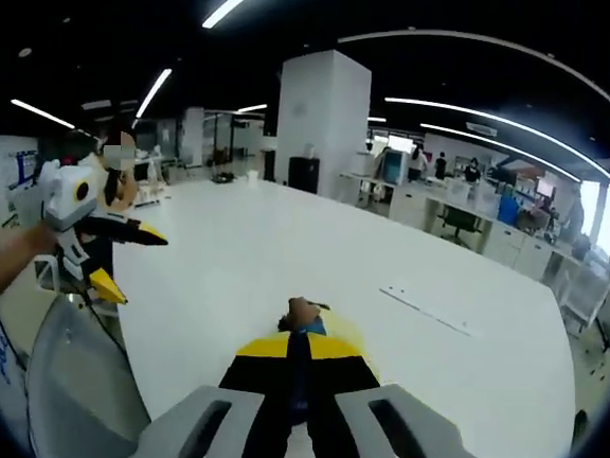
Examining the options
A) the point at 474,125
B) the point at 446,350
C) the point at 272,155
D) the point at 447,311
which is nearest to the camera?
the point at 446,350

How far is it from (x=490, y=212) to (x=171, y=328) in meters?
2.619

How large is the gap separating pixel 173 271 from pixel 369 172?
2596 millimetres

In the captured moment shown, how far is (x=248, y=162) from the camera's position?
21.989 feet

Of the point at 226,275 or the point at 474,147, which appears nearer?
the point at 226,275

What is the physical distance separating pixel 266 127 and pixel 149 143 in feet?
14.165

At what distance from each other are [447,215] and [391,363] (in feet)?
10.049

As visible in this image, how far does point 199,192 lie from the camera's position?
1.352 meters

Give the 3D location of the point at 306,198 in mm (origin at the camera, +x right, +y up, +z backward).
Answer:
(10, 186, -1373)

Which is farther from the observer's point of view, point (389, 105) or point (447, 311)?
point (389, 105)

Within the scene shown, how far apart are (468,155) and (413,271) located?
752.4cm

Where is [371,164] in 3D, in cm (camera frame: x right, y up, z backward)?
(83.4, 81.0, -266.5)

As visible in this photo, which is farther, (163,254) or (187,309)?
(163,254)

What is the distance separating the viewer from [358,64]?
8.960 feet

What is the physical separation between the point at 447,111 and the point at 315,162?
486.3 centimetres

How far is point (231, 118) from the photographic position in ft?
20.846

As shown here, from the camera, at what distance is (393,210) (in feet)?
7.876

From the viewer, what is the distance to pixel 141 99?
410.6 cm

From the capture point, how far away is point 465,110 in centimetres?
343.8

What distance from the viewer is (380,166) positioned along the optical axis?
2602 millimetres

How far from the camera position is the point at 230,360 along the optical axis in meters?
0.317

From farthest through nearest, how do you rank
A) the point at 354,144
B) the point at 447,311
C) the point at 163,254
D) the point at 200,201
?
the point at 354,144
the point at 200,201
the point at 163,254
the point at 447,311

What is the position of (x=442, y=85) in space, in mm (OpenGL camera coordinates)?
(2644, 2778, -3046)
